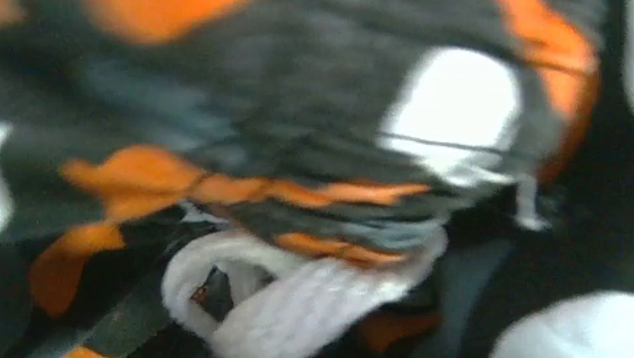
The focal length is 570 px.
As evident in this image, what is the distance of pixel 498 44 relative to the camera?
0.08 m

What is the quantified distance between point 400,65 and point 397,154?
0.01 meters

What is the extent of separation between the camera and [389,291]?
93 millimetres

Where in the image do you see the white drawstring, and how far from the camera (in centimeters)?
[293,316], 9.0 centimeters

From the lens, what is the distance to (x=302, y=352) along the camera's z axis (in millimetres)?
86

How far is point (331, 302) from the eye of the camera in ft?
0.30

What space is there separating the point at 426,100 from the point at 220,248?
0.04 metres

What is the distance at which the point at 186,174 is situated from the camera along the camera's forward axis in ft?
0.26

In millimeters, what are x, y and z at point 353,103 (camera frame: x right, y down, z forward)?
(5, -10, 77)

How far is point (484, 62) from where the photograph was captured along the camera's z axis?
0.258 ft

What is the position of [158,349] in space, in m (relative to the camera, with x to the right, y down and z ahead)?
(-0.023, 0.025, 0.082)

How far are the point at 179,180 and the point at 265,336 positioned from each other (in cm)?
2.8

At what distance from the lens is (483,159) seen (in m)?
0.08

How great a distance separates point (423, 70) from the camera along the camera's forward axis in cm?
7.8
